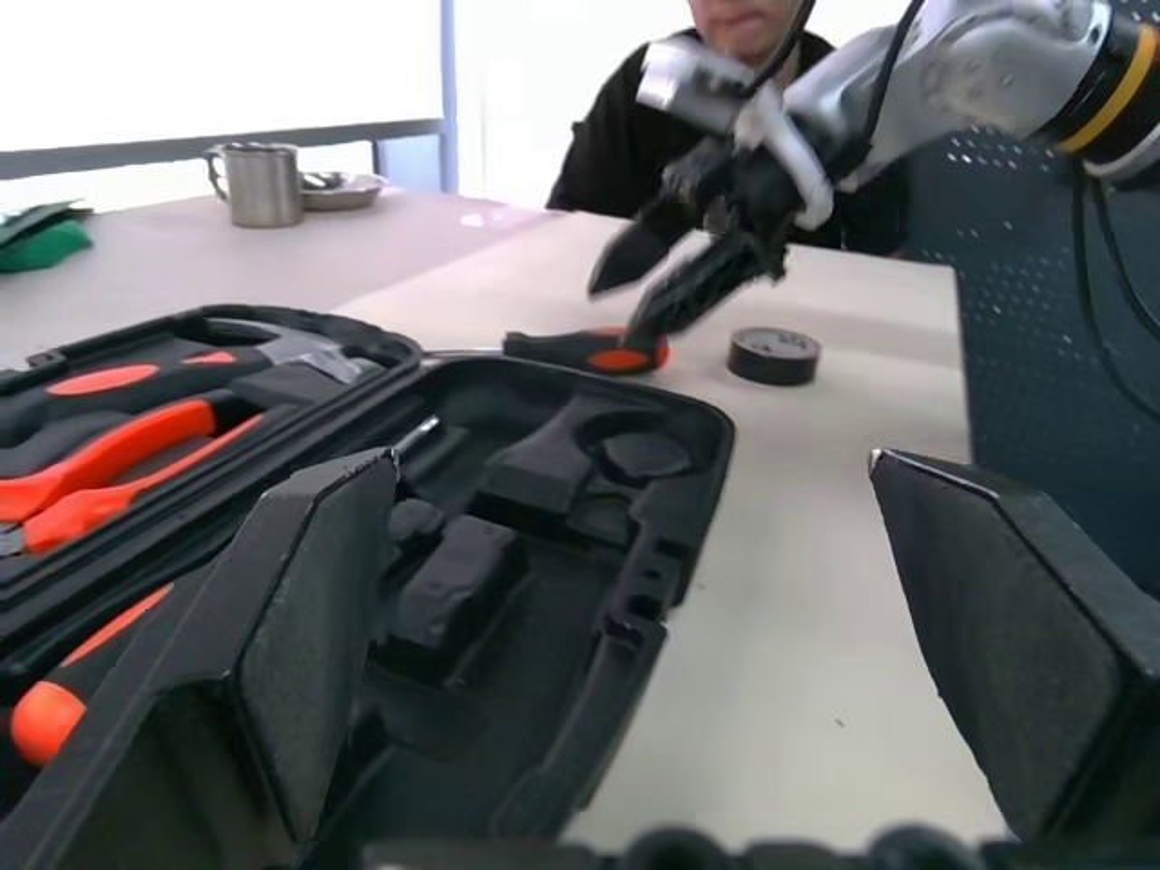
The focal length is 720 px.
Prompt: Looking at the picture, what's the actual width of the tape measure? Give it in inches.
Response: 2

Prompt: What's the spatial distance between the tape measure located at x=774, y=357 and the small all-orange screwdriver located at x=599, y=352? Give it in inches.
Response: 4

Prompt: Need depth of the tape measure from the camera. Give it in inches.
Response: 15

Prompt: Guess how far the small all-orange screwdriver located at x=599, y=352 is from the lens. Give it in inches.
Response: 15

